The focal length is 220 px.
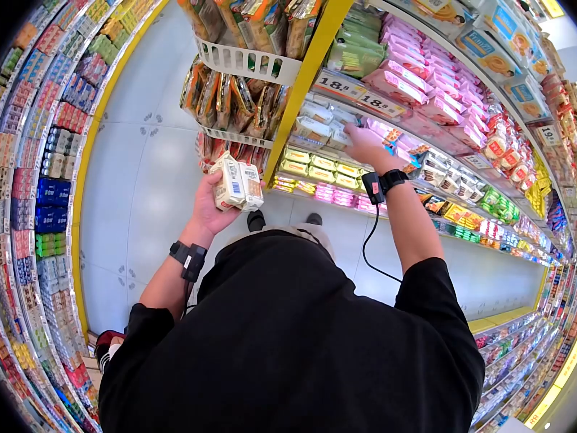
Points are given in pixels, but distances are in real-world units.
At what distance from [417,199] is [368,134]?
205 millimetres

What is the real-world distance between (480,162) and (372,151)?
33.2 cm

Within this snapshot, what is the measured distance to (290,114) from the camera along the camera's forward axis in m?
0.49

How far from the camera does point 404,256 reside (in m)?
0.40

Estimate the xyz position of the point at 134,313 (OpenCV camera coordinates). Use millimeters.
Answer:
(-278, 171, 299)

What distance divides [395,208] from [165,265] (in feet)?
1.58

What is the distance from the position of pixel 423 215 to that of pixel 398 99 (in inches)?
9.30

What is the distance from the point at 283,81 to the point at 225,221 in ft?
1.06

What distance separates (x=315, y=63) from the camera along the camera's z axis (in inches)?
12.45

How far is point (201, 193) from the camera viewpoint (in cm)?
41.8

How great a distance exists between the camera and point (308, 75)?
350 mm

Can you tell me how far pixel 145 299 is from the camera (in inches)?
13.58

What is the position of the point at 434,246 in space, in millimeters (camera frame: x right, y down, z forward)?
(282, 56, 361)

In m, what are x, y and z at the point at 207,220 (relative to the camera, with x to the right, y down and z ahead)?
(-0.166, 0.008, 0.437)

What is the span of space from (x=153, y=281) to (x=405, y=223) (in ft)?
1.70

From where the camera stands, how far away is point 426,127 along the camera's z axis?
39.8 centimetres

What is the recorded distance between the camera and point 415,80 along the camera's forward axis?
0.987 feet

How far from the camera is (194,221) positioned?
0.42 metres
